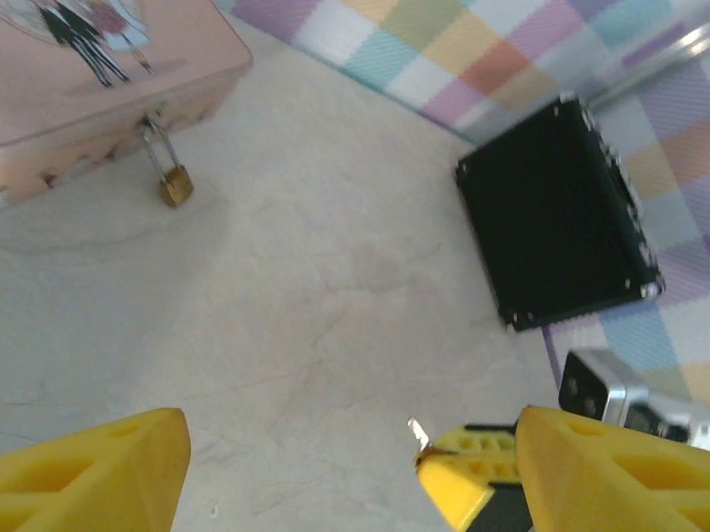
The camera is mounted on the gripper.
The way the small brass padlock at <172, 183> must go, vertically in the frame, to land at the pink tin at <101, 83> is up.
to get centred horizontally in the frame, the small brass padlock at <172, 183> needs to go right.
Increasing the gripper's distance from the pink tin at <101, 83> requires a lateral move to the right.
